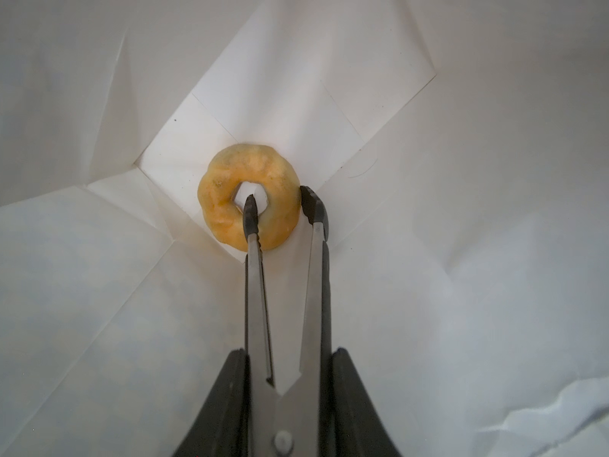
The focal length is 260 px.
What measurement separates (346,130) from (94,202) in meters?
0.196

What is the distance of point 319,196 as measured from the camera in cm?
23.3

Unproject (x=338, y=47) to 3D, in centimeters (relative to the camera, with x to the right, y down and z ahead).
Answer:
(2.5, -13.0, 19.6)

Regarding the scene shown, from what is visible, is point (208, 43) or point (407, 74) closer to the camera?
point (208, 43)

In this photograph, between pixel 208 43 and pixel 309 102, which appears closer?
pixel 208 43

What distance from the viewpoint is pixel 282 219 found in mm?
199

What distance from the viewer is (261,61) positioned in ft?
0.630

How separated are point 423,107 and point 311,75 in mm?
91

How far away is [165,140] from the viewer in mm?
205

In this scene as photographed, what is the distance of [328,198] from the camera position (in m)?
0.225

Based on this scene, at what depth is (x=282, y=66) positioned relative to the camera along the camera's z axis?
0.643 feet

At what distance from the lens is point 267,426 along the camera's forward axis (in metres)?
0.072

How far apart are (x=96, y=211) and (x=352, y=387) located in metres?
0.178

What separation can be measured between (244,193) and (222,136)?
49 mm

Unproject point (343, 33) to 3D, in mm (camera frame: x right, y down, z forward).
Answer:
(29, -138, 191)

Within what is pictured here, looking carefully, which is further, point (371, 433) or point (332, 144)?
point (332, 144)

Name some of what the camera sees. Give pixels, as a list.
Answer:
- ring doughnut [254,166]

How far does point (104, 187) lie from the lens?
6.72 inches
